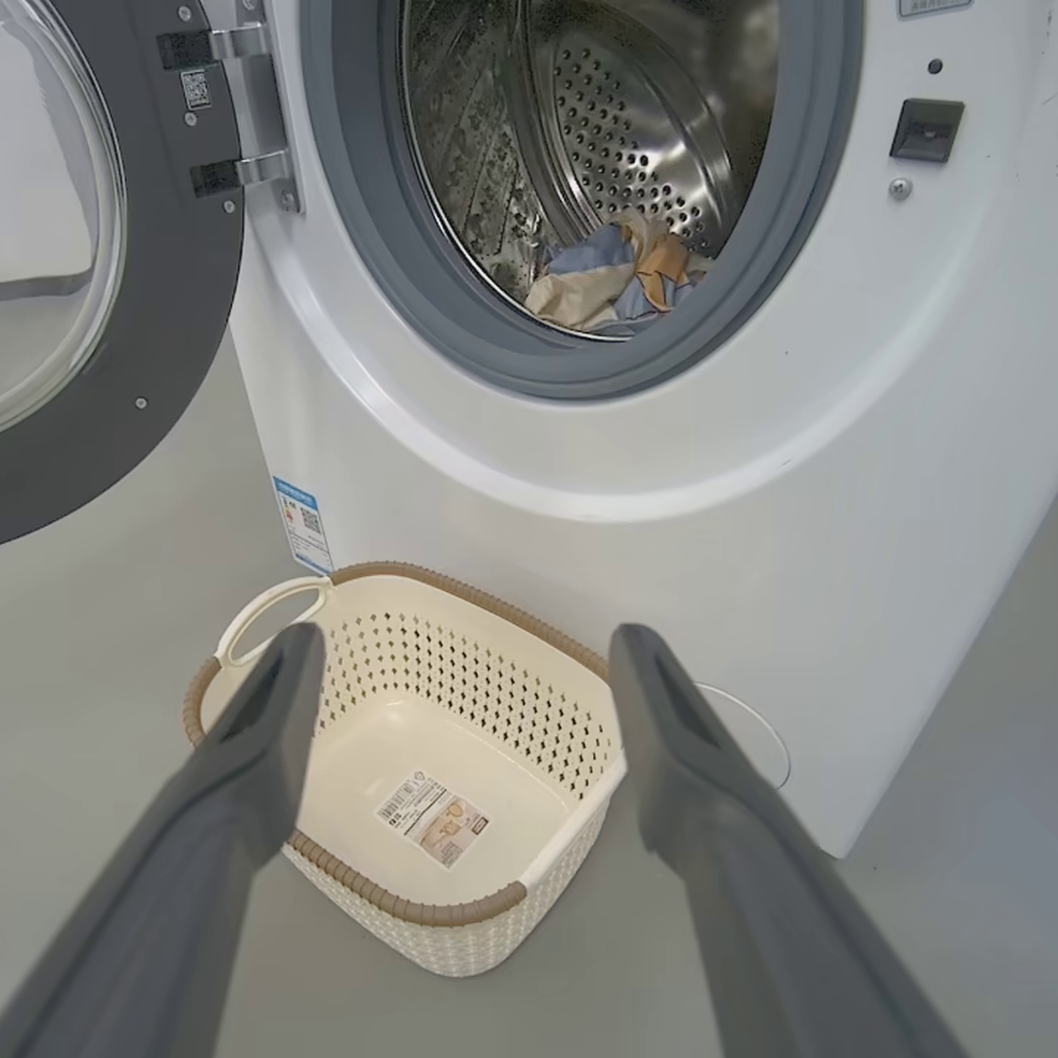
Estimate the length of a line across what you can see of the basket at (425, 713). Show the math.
Real size ≈ 22.7 cm
Opposite edges: (315, 884), (498, 600)
Apparent size = √((498 - 315)² + (884 - 600)²) = 338 px
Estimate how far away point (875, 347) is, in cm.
30.7
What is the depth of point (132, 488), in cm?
92.4
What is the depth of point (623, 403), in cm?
41.5
